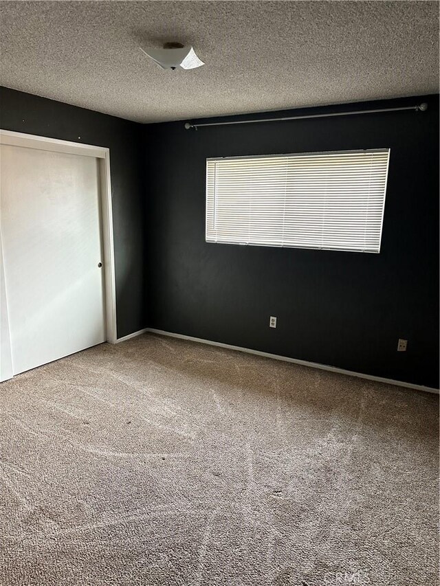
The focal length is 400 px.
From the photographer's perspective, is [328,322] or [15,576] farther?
[328,322]

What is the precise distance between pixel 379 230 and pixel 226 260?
1541 mm

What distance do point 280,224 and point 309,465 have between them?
2193 millimetres

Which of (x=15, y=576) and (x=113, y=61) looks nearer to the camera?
(x=15, y=576)

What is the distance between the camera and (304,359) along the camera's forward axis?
3.96m

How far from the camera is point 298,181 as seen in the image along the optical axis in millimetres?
3678

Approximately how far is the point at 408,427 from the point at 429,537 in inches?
40.3

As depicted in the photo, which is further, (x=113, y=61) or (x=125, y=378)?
(x=125, y=378)

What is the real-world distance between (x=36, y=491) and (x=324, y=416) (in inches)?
77.6

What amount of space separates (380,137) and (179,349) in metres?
2.76

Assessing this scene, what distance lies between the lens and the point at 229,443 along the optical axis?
8.71 feet

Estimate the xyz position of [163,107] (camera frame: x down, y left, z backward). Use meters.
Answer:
(-1.67, 0.50, -3.62)

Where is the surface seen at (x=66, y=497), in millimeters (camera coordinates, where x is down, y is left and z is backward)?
(1091, 821, -2148)

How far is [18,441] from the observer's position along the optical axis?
262cm

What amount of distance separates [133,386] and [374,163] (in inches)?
109

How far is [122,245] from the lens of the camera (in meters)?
4.42

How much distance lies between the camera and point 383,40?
2.02m

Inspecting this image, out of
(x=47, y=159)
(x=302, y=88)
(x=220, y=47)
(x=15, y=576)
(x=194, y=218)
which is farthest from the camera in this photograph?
(x=194, y=218)

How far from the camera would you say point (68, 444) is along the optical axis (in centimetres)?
261

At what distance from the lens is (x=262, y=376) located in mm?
3691

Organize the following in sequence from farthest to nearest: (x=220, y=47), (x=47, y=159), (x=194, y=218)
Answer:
(x=194, y=218) → (x=47, y=159) → (x=220, y=47)

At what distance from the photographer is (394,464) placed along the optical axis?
2.47 metres

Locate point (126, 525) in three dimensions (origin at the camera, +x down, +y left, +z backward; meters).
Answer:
(1.14, 0.46, -1.96)
